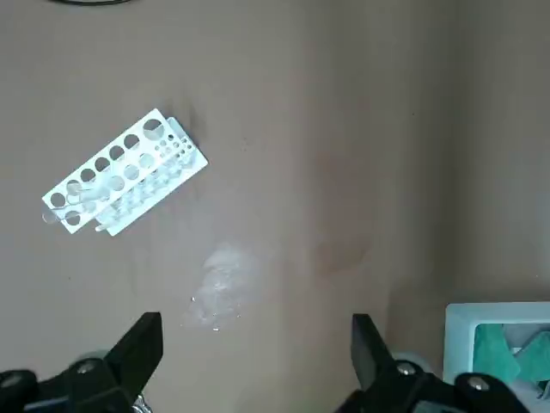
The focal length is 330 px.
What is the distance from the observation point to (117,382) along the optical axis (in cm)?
9.7

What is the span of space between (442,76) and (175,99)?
460mm

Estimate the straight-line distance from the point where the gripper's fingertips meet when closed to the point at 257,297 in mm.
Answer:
483

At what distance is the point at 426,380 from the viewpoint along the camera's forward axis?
0.092 m

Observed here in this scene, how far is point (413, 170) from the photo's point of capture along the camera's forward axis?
593mm

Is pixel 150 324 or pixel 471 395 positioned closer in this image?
pixel 471 395

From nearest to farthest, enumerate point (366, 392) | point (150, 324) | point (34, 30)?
point (366, 392), point (150, 324), point (34, 30)

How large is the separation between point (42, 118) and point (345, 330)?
2.188ft

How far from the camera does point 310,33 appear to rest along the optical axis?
21.89 inches

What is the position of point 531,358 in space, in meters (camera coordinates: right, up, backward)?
(0.489, -0.282, -0.635)

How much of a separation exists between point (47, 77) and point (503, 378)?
3.191ft

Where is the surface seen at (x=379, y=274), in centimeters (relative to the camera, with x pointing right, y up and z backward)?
(19.2, -11.9, -62.2)

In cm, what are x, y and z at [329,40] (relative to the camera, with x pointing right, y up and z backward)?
(8.9, 28.8, -55.8)

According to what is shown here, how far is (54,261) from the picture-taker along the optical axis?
2.000 feet

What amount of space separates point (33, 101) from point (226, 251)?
1.375 feet

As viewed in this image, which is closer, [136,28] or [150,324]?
[150,324]

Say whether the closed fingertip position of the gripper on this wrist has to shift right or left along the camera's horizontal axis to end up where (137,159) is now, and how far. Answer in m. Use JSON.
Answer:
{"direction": "left", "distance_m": 0.197}

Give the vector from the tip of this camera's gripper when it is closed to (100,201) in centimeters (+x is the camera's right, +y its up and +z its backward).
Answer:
(-25.6, 6.5, -34.3)

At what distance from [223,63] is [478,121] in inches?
17.93

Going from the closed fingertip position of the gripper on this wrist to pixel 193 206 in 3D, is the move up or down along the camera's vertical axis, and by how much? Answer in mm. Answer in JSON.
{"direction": "up", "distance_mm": 58}

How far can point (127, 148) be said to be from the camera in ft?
1.620

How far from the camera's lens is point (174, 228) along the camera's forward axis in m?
0.603

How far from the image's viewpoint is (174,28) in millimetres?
552

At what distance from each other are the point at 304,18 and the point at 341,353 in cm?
60.9

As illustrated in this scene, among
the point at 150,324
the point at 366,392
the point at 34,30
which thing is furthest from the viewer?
the point at 34,30

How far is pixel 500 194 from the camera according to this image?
0.602 metres
